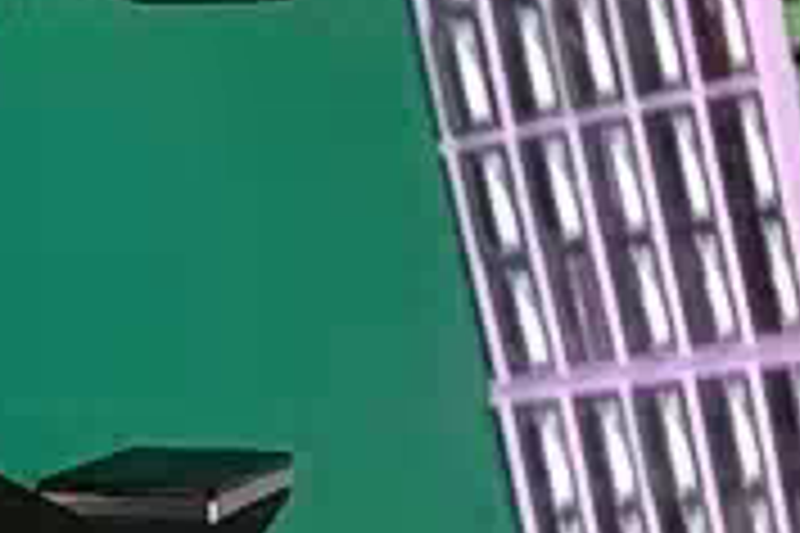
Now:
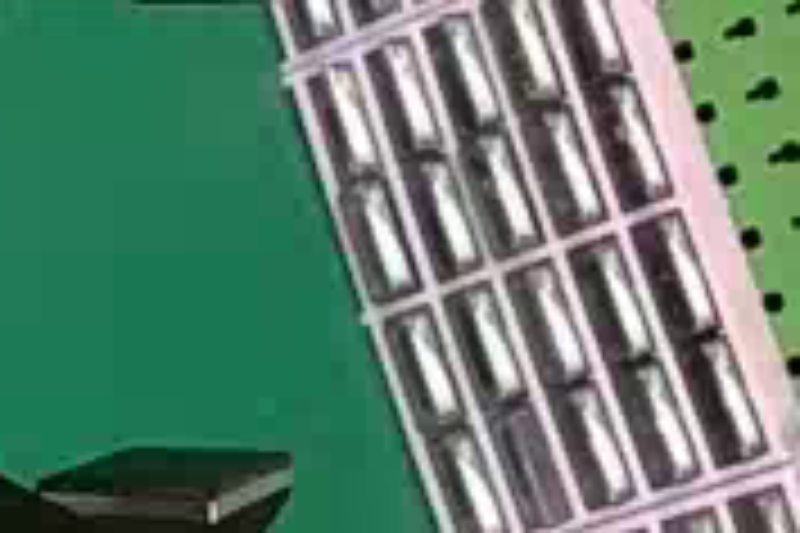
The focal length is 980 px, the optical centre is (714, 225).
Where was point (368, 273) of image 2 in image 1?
[451, 108]
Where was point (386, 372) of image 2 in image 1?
[457, 201]
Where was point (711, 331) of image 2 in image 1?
[772, 211]
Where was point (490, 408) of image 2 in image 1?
[550, 249]
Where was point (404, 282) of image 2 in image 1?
[484, 118]
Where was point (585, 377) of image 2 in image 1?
[644, 234]
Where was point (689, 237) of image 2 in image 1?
[763, 118]
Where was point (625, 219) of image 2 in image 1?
[705, 91]
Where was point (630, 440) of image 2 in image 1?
[678, 298]
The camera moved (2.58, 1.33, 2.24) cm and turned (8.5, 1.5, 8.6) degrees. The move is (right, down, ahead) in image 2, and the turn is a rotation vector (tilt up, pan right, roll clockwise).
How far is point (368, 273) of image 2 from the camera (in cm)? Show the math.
Match in image 1: (451, 108)
Lens distortion: small
Corrected for the turn = (451, 108) rotated by (-8.5, -1.5, -8.6) degrees = (421, 296)
Parallax in x = 421 - 368 = 53 px
Pixels from centre = 421 - 714 = -293 px
Depth = (focal length × move right - pixels from centre × move ahead) / parallax = (980 × 2.58 - (-293) × 2.24) / 53 = (2528.4 - (-656.32)) / 53 = 3184.72 / 53 = 60.1 cm
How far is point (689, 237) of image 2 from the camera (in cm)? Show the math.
Match in image 1: (763, 118)
Lens distortion: small
Corrected for the turn = (763, 118) rotated by (-8.5, -1.5, -8.6) degrees = (732, 259)
Parallax in x = 732 - 689 = 43 px
Pixels from centre = 732 - 714 = 18 px
Depth = (focal length × move right - pixels from centre × move ahead) / parallax = (980 × 2.58 - 18 × 2.24) / 43 = (2528.4 - 40.32) / 43 = 2488.08 / 43 = 57.9 cm
